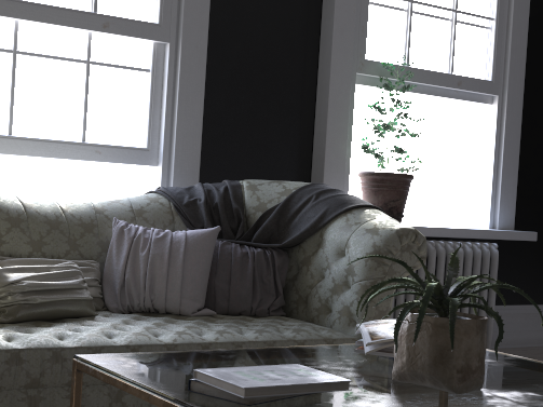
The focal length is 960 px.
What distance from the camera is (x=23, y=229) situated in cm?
449

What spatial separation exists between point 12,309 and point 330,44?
3.10 meters

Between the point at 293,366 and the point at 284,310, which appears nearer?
the point at 293,366

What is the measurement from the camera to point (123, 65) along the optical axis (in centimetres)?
548

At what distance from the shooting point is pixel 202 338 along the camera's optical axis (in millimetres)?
4012

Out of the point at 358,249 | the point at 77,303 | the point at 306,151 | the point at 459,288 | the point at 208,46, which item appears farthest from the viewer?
the point at 306,151

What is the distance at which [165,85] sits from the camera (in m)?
5.57

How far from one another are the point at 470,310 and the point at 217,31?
104 inches

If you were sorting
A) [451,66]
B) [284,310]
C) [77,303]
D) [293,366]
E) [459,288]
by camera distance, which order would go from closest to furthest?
[293,366], [459,288], [77,303], [284,310], [451,66]

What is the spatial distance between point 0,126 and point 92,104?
0.55m

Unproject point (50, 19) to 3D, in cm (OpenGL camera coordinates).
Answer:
(-119, 99, -514)

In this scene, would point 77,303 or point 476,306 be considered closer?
point 476,306

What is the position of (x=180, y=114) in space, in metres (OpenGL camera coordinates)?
(-0.53, 0.52, -5.59)

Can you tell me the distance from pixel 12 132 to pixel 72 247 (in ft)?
2.90

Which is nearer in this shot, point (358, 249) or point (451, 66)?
point (358, 249)

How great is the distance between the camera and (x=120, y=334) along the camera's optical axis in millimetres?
3886

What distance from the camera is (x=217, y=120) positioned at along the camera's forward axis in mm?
5898

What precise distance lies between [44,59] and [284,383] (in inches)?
138

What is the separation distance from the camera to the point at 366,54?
21.2 feet

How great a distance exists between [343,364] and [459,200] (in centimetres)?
493

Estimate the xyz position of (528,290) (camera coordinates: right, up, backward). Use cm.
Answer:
(202, -69, -760)

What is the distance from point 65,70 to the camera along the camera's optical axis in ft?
17.3

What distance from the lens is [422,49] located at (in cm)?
673
